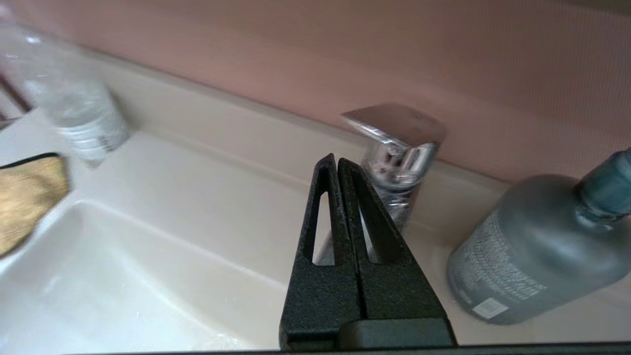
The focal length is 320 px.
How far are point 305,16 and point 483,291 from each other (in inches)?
9.68

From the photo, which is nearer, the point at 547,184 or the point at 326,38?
the point at 547,184

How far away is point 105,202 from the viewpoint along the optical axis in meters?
0.33

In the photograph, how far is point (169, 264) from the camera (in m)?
0.33

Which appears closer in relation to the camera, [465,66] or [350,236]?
[350,236]

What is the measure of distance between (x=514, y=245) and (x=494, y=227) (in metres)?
0.02

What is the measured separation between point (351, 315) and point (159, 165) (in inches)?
13.82

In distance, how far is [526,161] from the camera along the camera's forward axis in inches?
9.65

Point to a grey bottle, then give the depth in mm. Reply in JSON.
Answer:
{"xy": [537, 246], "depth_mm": 184}

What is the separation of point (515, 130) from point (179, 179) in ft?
1.07

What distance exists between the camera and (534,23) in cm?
18.5

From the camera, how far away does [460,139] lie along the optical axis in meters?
0.26

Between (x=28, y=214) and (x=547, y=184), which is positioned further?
(x=28, y=214)

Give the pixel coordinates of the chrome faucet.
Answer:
(399, 143)

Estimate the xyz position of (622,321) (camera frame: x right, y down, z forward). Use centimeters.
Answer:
(26.6, 12.2, 26.9)

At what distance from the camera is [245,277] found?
295mm

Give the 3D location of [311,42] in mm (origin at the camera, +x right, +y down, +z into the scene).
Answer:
(-3, -111, 255)

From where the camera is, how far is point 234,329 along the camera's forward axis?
0.35 m

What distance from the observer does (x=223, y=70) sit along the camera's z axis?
1.023ft
